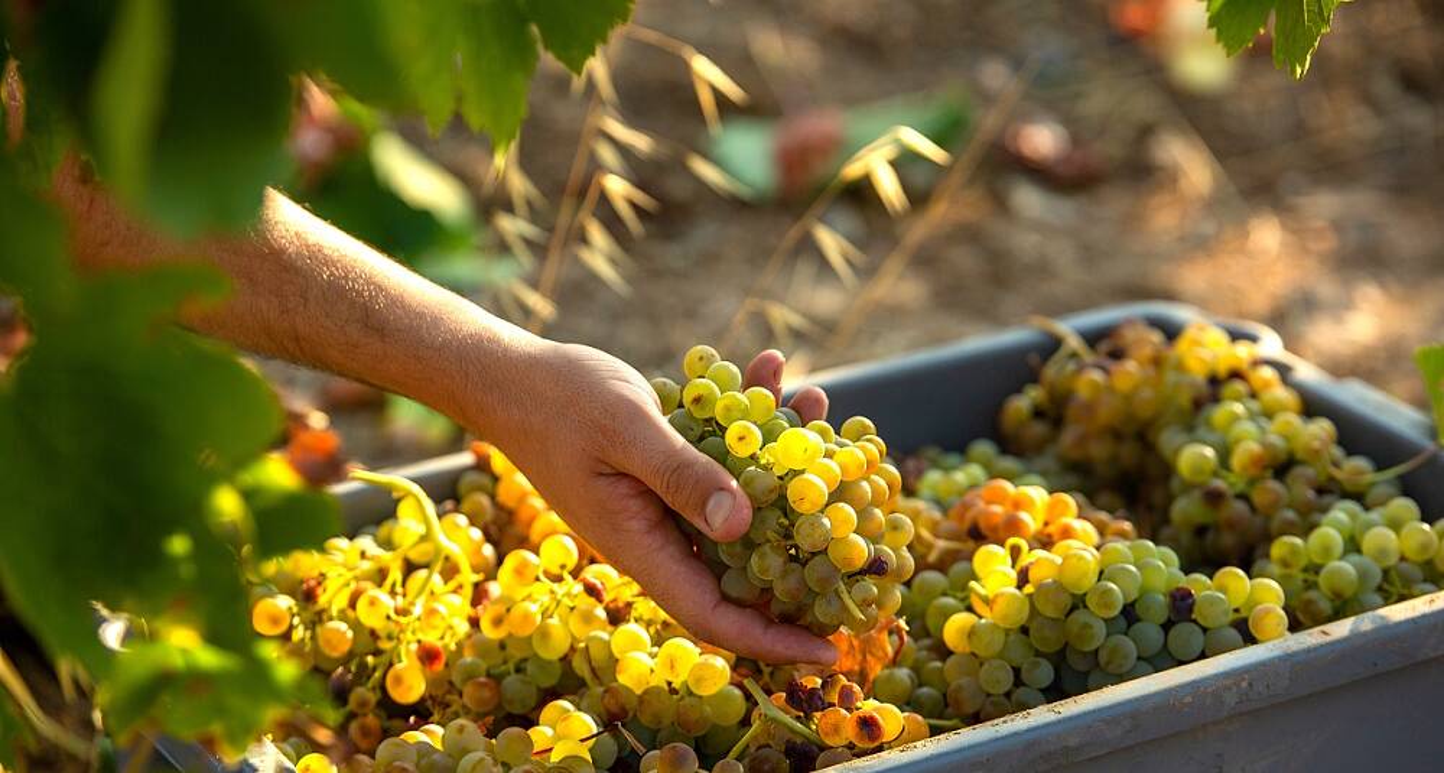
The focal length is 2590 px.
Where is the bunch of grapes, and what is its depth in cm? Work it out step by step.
Location: (1063, 616)
Opposite edges: (878, 674), (1277, 584)
Apparent size = sqrt((1277 - 878)^2 + (674 - 584)^2) = 409 px
Real size ≈ 17.0 cm
Distance = focal length * real size / apparent size = 2590 * 17.0 / 409 = 107.7 cm
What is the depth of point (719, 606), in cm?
101.2
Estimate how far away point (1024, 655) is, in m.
1.075
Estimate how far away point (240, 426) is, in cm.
65.2
